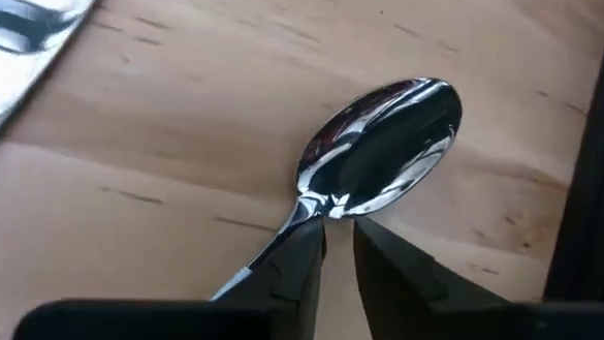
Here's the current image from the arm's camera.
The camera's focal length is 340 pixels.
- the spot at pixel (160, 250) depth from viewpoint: 0.089 meters
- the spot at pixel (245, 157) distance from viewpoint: 0.095 meters
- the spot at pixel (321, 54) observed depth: 0.101 meters
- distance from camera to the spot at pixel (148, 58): 0.086 meters
